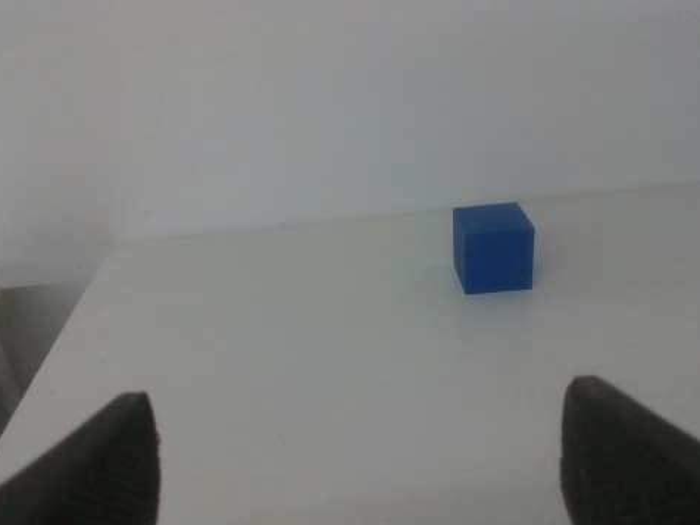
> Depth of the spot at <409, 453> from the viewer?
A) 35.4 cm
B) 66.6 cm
A)
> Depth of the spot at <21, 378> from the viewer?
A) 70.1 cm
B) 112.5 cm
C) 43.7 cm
A)
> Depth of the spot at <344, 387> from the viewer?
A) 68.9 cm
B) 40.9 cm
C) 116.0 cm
B)
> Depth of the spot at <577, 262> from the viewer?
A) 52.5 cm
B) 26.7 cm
A)
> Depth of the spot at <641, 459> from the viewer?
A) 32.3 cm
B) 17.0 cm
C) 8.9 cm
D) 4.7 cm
C)
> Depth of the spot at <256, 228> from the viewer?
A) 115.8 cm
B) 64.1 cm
B)
